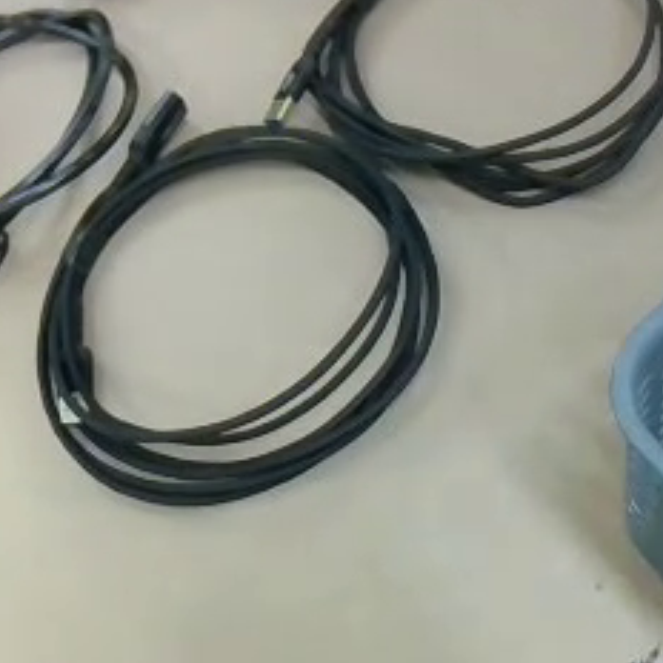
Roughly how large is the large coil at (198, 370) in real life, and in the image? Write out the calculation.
Real size ~ 17.2 cm
Opposite edges: (118, 491), (346, 148)
Size in the image = sqrt((346 - 118)**2 + (491 - 148)**2) = 412 px
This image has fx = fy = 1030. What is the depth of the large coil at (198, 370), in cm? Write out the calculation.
Depth = focal length * real size / size in the image = 1030 * 17.2 / 412 = 43.0 cm
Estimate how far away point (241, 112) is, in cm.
46.0
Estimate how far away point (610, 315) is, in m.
0.396
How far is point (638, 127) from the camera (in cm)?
40.8
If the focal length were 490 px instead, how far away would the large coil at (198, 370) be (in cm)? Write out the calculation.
Depth = focal length * real size / size in the image = 490 * 17.2 / 412 = 20.5 cm
